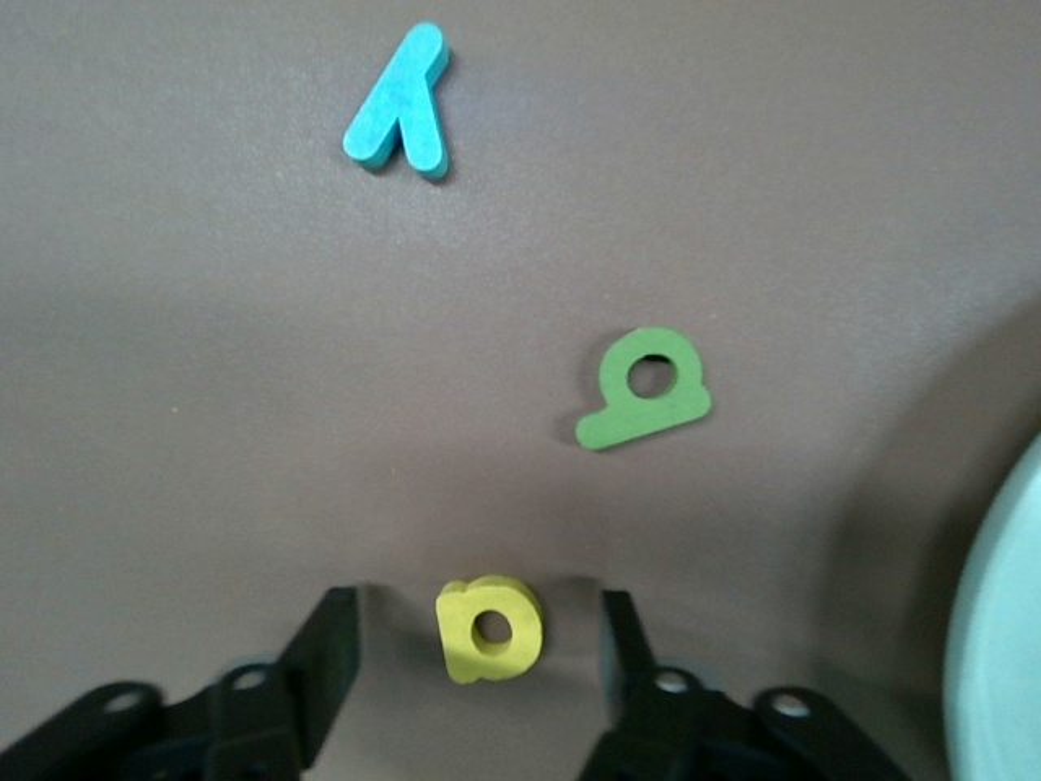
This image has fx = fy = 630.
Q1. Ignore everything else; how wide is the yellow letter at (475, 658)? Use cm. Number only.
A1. 2.5

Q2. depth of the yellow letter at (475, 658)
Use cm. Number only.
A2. 15.5

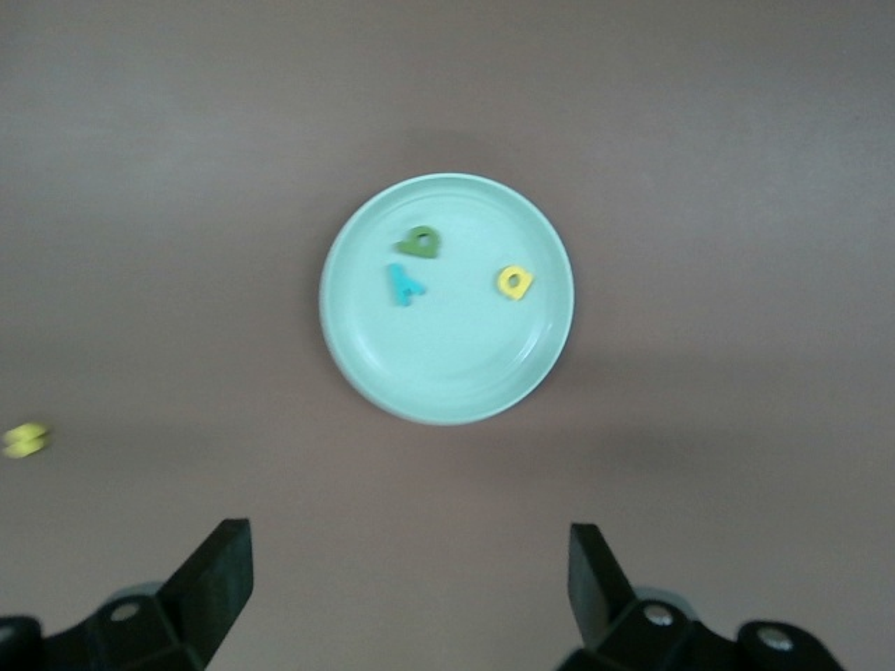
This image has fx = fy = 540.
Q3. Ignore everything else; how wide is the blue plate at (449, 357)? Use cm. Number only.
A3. 20.0

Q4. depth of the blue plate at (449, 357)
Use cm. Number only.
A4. 45.6

